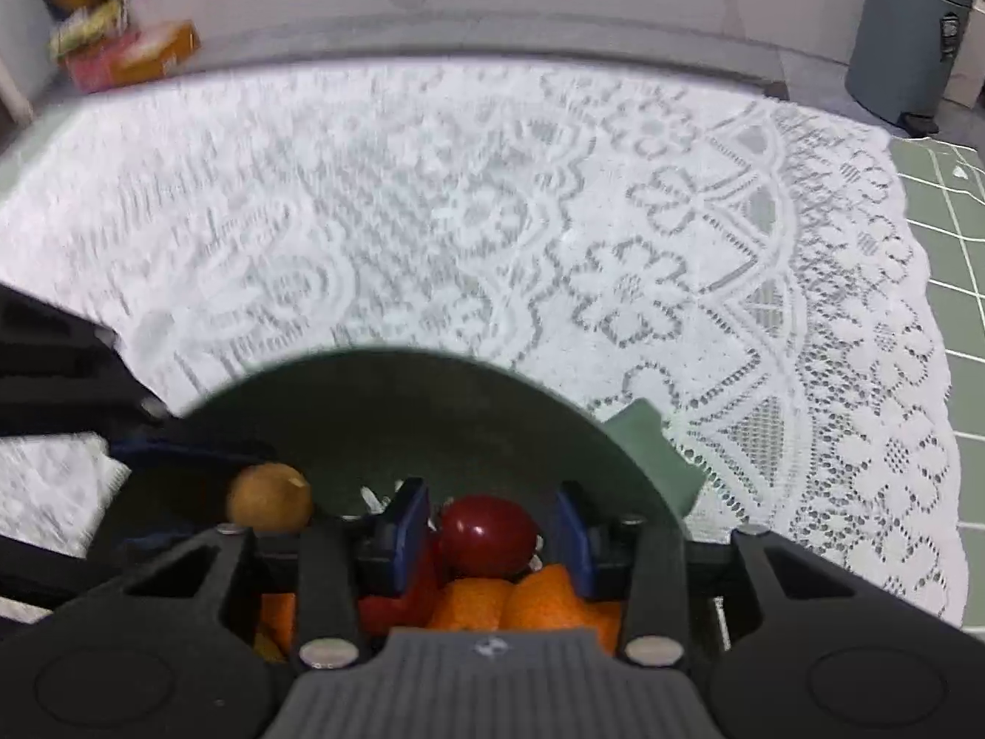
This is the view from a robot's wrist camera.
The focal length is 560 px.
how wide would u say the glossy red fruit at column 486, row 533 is 33 millimeters.
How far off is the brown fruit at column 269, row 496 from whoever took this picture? 157 millimeters.
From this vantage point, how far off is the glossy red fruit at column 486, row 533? 179 millimeters.
